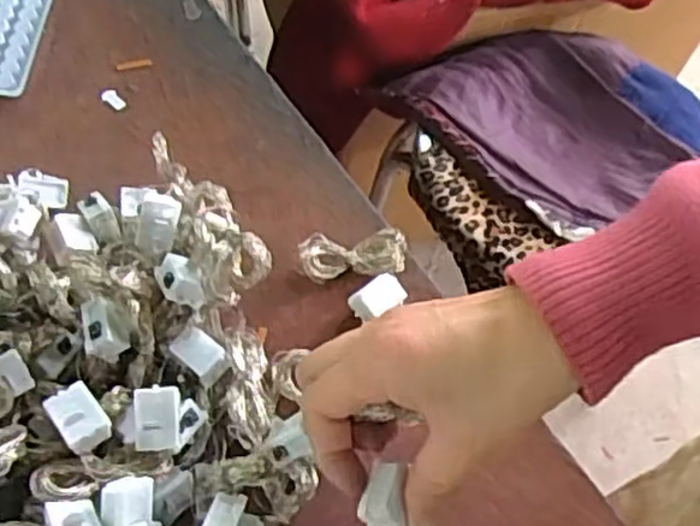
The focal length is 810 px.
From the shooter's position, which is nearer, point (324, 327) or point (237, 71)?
point (324, 327)

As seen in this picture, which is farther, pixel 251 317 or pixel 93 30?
pixel 93 30

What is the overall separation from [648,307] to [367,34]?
62.8 cm

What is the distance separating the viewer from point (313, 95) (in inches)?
36.54

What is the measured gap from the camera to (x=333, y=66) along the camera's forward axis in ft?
2.945

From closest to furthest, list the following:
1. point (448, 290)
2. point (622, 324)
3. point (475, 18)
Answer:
1. point (622, 324)
2. point (475, 18)
3. point (448, 290)

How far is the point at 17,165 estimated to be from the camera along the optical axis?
0.475m

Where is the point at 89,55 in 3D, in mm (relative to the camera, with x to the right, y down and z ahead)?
(-171, -136, 524)

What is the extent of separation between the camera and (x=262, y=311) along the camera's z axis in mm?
440

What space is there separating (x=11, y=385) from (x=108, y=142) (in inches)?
7.51

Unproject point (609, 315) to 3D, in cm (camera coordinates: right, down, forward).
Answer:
(9.4, 1.9, 29.7)

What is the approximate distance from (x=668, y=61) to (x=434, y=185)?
411 millimetres

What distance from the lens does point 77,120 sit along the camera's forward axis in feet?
1.616

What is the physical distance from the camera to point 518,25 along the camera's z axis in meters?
0.895

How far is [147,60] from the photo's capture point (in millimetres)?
523

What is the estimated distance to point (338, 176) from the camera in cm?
48.7

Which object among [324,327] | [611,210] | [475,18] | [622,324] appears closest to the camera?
[622,324]

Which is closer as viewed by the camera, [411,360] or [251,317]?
[411,360]

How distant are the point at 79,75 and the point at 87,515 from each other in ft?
0.994

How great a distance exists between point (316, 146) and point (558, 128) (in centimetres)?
41.5

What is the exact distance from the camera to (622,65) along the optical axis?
0.850 meters

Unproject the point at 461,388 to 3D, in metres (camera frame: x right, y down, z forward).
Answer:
(0.042, 0.047, 0.305)

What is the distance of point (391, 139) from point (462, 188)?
177mm
